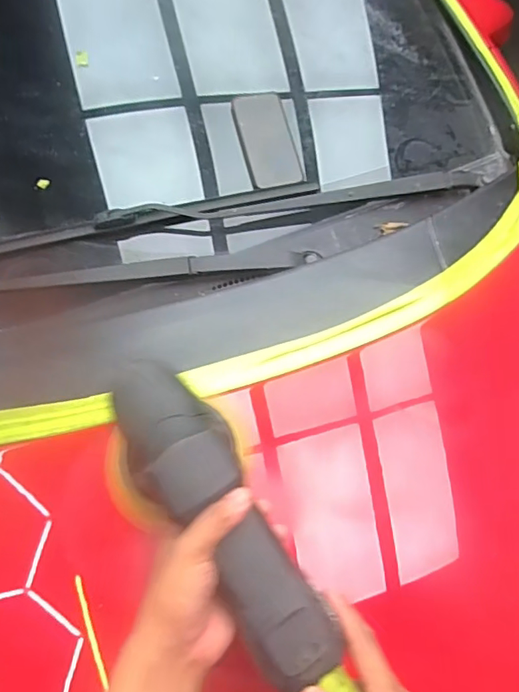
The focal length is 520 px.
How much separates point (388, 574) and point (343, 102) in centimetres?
162.8

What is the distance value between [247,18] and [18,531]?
2381 millimetres

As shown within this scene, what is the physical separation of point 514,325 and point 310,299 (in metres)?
0.501

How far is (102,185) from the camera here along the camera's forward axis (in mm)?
2188

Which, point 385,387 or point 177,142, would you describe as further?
point 177,142

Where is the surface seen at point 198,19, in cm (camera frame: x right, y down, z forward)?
(-28.8, -154.4, 246.8)

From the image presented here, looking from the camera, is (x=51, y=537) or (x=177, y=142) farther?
(x=177, y=142)

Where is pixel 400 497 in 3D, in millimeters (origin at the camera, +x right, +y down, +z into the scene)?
(370, 397, 1367)

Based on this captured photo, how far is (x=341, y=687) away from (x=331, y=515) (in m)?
1.154

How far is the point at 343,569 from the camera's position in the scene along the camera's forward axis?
142.9 cm

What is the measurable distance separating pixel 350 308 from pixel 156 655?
438mm

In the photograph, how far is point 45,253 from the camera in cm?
75.1

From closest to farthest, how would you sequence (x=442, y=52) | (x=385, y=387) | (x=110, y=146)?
(x=442, y=52)
(x=385, y=387)
(x=110, y=146)

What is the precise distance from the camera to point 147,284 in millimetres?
738

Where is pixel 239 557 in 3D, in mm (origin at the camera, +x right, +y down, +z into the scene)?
(-15, 165, 407)

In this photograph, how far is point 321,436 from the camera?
1553 millimetres

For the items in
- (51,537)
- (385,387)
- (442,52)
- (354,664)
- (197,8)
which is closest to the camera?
(354,664)

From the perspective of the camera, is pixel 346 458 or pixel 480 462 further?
pixel 346 458

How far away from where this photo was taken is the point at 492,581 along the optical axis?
3.031ft

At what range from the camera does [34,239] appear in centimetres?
75.3

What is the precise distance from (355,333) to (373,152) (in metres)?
1.542

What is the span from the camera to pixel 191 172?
7.307 feet

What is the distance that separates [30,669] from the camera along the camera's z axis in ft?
4.949
